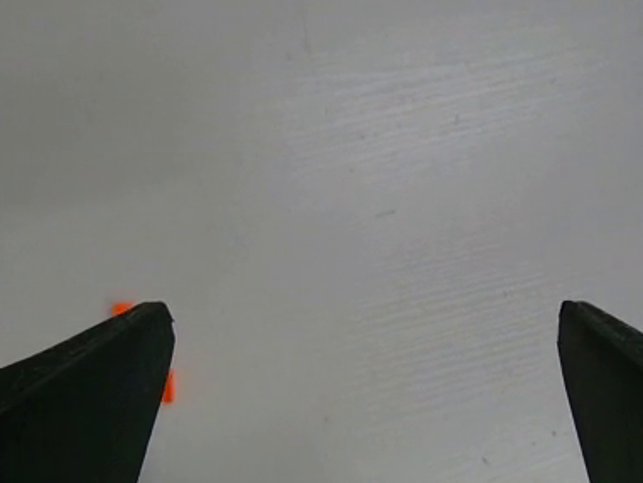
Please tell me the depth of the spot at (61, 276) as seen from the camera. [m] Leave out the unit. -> 0.340
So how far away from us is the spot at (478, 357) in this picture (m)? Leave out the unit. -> 0.365
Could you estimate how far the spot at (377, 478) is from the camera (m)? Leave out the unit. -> 0.355
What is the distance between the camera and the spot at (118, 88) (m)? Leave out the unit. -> 0.348
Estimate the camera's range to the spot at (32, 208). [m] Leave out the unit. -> 0.340
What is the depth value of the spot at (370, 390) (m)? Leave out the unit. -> 0.356
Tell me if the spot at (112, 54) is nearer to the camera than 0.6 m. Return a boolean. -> True
